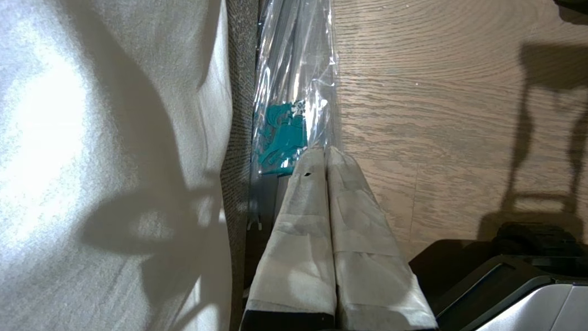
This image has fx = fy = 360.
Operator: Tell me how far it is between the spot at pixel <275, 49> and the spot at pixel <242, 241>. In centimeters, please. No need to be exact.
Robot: 27
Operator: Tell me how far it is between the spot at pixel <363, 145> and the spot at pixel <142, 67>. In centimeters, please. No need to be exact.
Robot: 46
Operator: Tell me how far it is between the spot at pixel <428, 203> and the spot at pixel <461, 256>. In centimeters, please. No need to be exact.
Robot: 11
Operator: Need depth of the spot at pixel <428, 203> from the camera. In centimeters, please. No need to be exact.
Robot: 58
